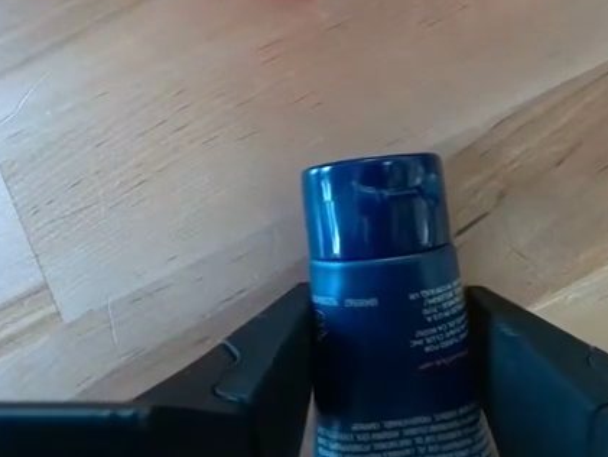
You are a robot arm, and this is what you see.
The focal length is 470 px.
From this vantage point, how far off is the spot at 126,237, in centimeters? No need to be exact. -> ~11 centimeters
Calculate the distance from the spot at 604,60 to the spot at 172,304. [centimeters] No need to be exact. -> ~12 centimeters
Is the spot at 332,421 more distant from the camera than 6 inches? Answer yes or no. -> no
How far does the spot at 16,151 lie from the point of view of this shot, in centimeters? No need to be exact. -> ~12 centimeters
